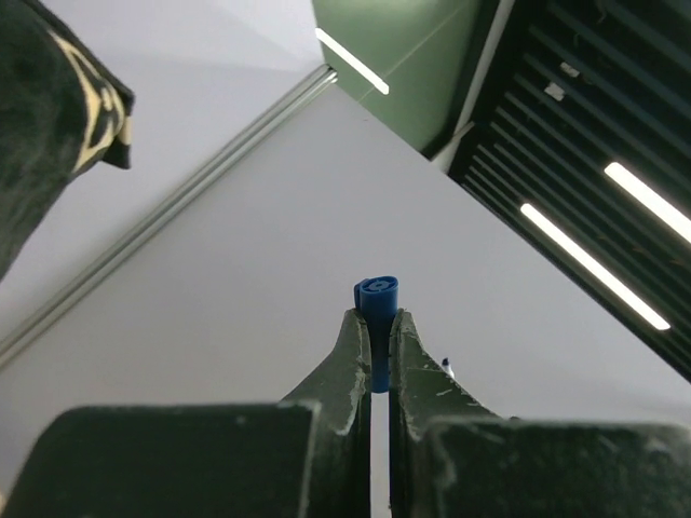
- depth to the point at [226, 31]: 29.6 inches
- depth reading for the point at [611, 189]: 89.1 inches
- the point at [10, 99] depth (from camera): 15.5 inches
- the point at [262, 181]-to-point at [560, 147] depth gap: 54.4 inches
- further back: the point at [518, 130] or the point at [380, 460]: the point at [518, 130]
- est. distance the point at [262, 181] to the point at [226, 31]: 11.5 inches
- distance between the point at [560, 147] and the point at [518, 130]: 9.9 inches
